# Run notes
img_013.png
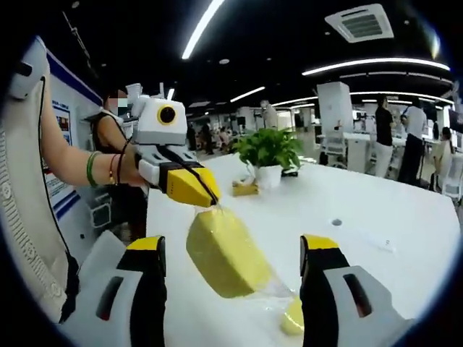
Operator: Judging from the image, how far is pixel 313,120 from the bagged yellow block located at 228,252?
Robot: Around 5.704 metres
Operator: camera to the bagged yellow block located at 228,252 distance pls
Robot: Around 0.102 metres
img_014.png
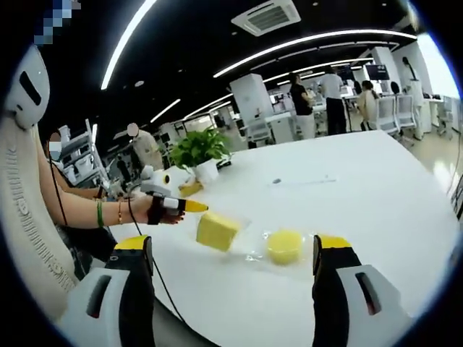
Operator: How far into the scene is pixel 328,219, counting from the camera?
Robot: Around 0.328 metres
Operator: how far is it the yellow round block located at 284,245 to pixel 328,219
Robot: Around 0.151 metres
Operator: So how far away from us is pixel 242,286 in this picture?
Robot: Around 0.256 metres
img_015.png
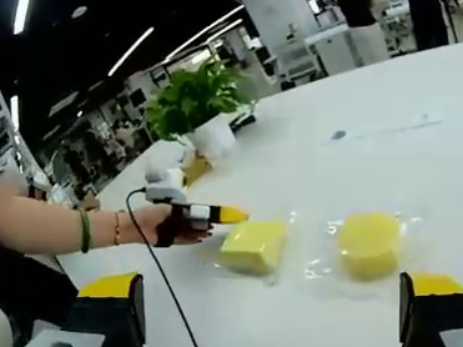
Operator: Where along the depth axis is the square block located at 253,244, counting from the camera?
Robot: Around 0.366 metres
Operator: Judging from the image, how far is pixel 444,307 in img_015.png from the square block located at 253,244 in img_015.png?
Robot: Around 0.318 metres
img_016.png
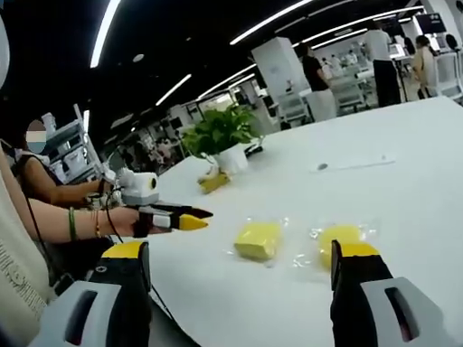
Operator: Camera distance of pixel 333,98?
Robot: Around 2.427 metres
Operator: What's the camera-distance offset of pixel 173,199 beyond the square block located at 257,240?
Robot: Around 0.616 metres
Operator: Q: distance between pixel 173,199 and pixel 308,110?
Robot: Around 2.963 metres
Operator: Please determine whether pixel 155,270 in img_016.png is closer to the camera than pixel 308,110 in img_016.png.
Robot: Yes
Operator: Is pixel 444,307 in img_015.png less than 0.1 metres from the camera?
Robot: Yes
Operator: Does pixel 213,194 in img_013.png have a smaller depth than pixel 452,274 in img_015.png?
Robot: Yes
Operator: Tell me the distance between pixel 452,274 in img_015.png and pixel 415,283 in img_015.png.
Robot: Around 0.212 metres
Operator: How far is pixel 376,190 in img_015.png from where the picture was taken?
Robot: Around 0.369 metres
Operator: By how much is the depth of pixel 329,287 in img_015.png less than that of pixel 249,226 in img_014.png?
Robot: 0.160 metres
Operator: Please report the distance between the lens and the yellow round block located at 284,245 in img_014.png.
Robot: Around 0.284 metres
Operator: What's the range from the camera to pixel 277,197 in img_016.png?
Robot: Around 0.565 metres
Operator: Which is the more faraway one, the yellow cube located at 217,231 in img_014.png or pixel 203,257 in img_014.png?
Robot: Pixel 203,257 in img_014.png
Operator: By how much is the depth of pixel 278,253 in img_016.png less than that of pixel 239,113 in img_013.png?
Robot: 5.017 metres
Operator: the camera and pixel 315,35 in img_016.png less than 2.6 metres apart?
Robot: No
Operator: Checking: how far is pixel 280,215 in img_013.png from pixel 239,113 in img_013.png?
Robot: Around 5.366 metres
